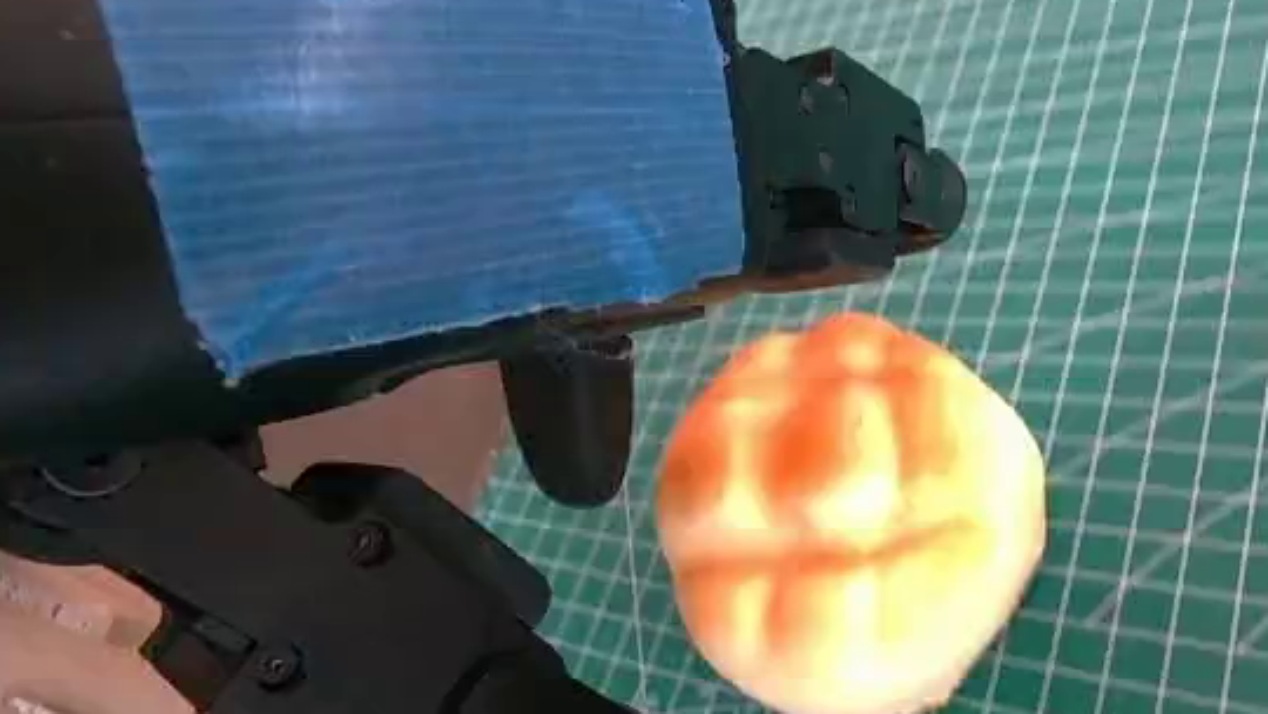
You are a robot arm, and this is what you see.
How wide do my fingers need to spread to hold the bread roll, in cm? Leave out the unit. 7.1
How far away does the mat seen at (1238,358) sit from the point where this was shot, in cm? Leave out the unit. 18.2
How far off is the bread roll from whoever took this picture, in cm? Leave out the unit. 15.5
